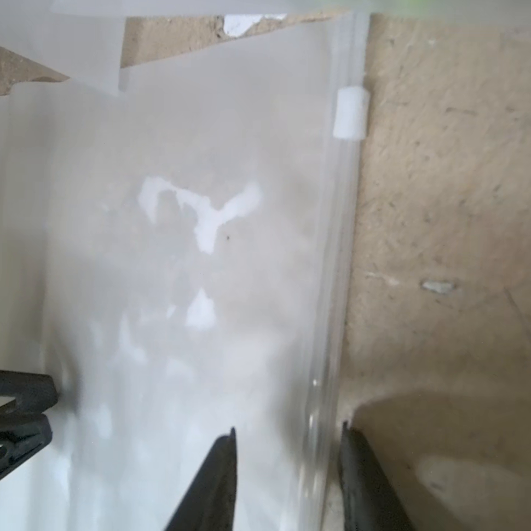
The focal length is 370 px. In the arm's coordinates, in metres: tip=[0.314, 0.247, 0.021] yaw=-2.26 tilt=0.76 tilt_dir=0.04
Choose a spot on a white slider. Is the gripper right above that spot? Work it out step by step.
White slider: pixel (351, 112)
Spot straight below the gripper: (309, 439)
Error right in the image ≈ 0.016 m
Error up in the image ≈ 0.084 m
Image right, in the arm's axes = (cos(yaw), sin(yaw)) = (cos(-2.26), sin(-2.26)) = (-0.636, -0.772)
Image up, in the arm's axes = (-sin(yaw), cos(yaw)) = (0.772, -0.636)
Move = error right × image right + error up × image up = 0.016 × (-0.636, -0.772) + 0.084 × (0.772, -0.636) = (0.055, -0.066) m
Goal = tip + move = (0.314, 0.247) + (0.055, -0.066) = (0.369, 0.181) m
Distance to move = √(0.055² + (-0.066)²) = 0.086 m
Lined up (within 0.02 m)? 0.086 ≥ 0.02, so no
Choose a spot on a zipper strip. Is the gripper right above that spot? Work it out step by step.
Zipper strip: pixel (330, 260)
Spot straight below the gripper: (309, 439)
Error right in the image ≈ 0.008 m
Error up in the image ≈ 0.048 m
Image right, in the arm's axes = (cos(yaw), sin(yaw)) = (cos(-2.26), sin(-2.26)) = (-0.636, -0.772)
Image up, in the arm's axes = (-sin(yaw), cos(yaw)) = (0.772, -0.636)
Move = error right × image right + error up × image up = 0.008 × (-0.636, -0.772) + 0.048 × (0.772, -0.636) = (0.032, -0.037) m
Goal = tip + move = (0.314, 0.247) + (0.032, -0.037) = (0.346, 0.210) m
Distance to move = √(0.032² + (-0.037)²) = 0.049 m
Lined up (within 0.02 m)? 0.049 ≥ 0.02, so no
